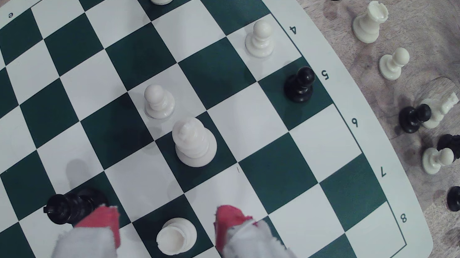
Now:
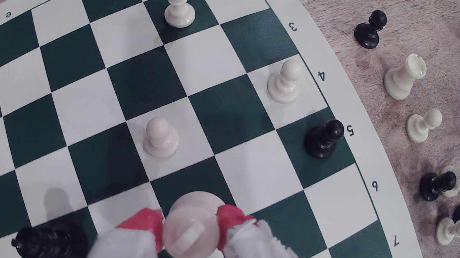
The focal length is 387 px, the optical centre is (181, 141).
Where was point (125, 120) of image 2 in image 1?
[126, 90]
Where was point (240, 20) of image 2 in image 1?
out of view
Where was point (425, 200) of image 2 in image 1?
[406, 132]
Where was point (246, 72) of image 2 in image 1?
[225, 35]
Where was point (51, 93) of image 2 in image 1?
[59, 77]
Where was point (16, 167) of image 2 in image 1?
[37, 147]
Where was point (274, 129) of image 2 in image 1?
[255, 81]
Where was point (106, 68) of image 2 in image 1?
[104, 48]
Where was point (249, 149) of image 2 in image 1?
[236, 101]
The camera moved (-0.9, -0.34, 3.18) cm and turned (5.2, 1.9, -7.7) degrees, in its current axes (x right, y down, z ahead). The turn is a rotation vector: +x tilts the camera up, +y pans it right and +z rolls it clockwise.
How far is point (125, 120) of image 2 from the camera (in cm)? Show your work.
In image 1: (126, 90)
Lens distortion: small
With the camera's turn undone = (126, 90) rotated by (-5.2, -1.9, 7.7) degrees = (118, 117)
Shift in x = 118 - 125 = -7 px, too small to triangulate
Estimated depth: about 21.0 cm
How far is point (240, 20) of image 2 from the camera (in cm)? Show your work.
In image 1: out of view, so can't triangulate
Estimated depth: about 22.4 cm
